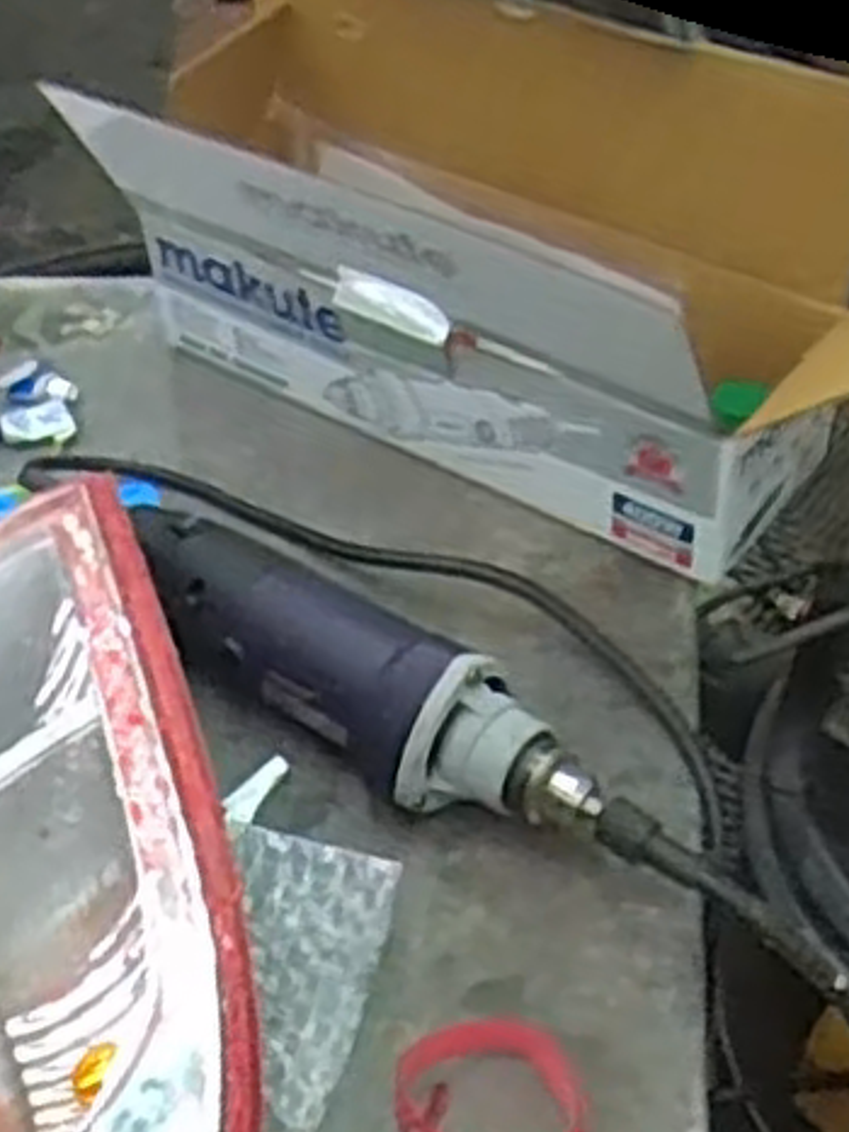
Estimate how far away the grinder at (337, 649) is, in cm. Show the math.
Edge pixels: (146, 560), (602, 799)
Real span ≈ 19.4 cm
Span in pixels = √((602 - 146)² + (799 - 560)²) = 515 px
Focal length ≈ 1540 px
Depth = focal length × real span / span in pixels = 1540 × 19.4 / 515 = 58.0 cm
